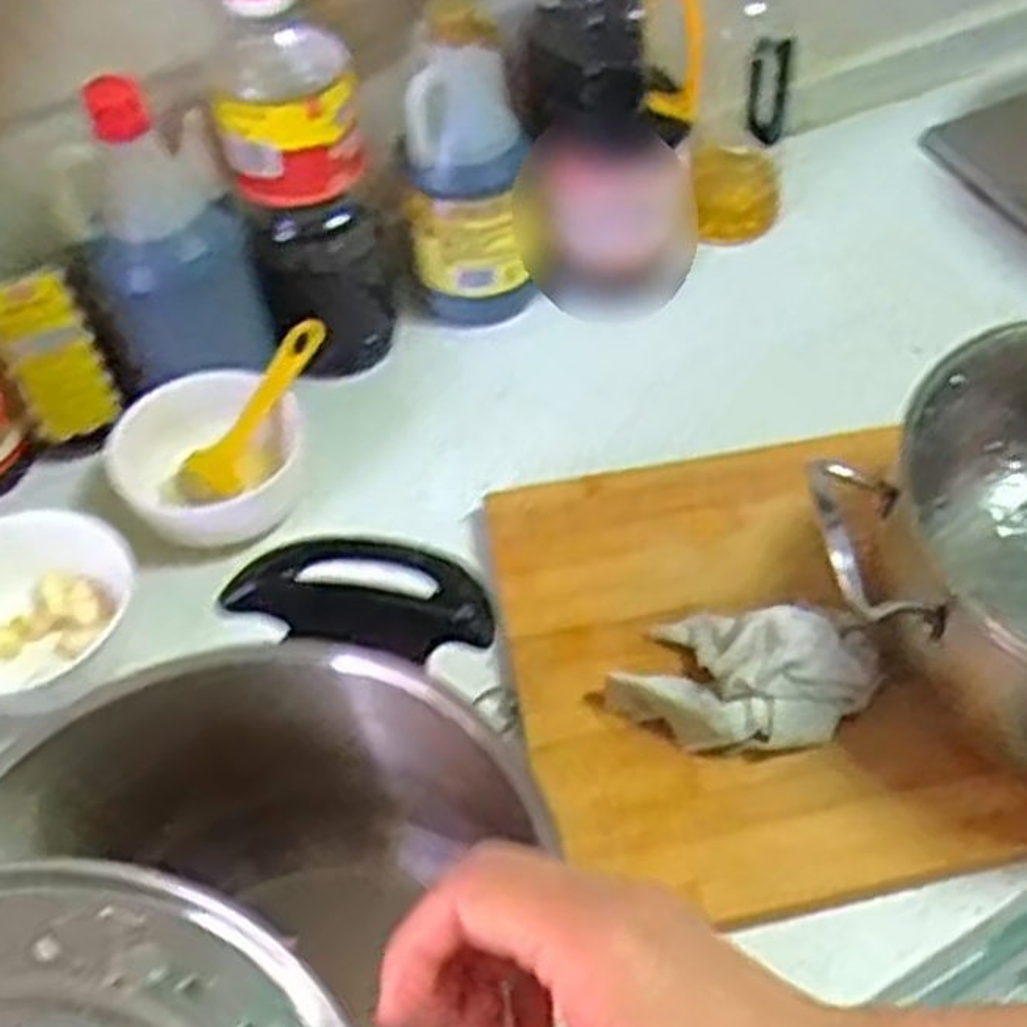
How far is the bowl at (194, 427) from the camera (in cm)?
72.3
